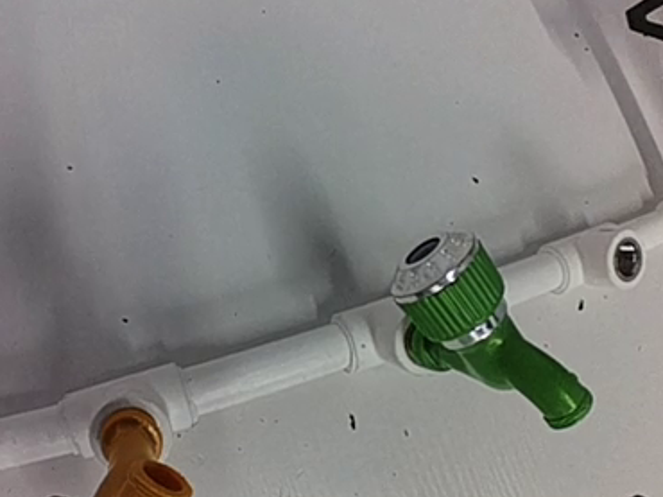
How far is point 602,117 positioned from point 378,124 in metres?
0.200

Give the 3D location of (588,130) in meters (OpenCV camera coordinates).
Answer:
(0.204, -0.093, 0.449)

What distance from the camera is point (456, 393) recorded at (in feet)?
1.172

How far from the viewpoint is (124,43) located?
1.221 feet

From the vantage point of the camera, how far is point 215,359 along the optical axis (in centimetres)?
31.6

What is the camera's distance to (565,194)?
423 mm

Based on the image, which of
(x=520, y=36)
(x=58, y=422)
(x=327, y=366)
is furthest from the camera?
(x=520, y=36)

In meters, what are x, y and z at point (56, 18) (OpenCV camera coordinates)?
(-0.188, -0.153, 0.366)

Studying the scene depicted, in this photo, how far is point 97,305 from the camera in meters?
0.321

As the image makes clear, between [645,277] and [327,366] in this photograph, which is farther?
[645,277]

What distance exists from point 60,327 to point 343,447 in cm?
17.1

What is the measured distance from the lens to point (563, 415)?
0.699 ft

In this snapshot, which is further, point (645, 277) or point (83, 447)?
point (645, 277)

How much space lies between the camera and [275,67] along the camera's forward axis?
1.293ft

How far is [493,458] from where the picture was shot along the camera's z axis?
350mm

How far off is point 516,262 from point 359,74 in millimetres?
166

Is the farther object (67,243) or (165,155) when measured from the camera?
(165,155)

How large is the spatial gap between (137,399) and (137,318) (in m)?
0.057

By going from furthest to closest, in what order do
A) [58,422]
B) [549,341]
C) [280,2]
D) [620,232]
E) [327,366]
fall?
[280,2] → [549,341] → [620,232] → [327,366] → [58,422]

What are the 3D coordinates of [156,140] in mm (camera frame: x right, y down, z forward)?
(-107, -65, 358)

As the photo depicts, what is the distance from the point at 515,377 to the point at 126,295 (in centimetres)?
21.3

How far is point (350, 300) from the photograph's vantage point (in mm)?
359

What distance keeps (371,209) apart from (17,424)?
0.796 ft
